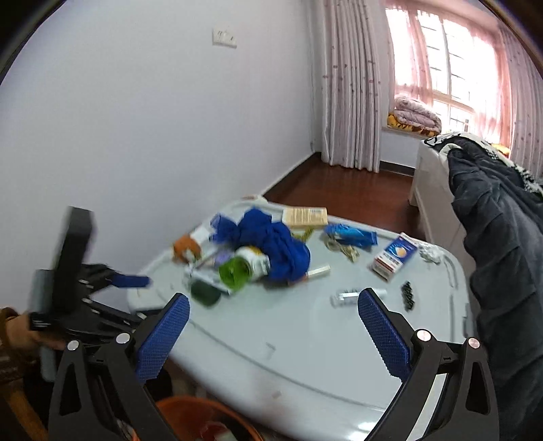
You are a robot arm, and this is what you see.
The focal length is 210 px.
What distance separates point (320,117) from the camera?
Approx. 1690 mm.
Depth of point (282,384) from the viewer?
Approx. 217 mm.
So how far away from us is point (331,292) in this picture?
Approx. 337 mm.
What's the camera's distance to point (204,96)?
Approx. 641 mm.
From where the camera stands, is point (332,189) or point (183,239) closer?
Point (183,239).
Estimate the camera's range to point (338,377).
Approx. 217 mm.
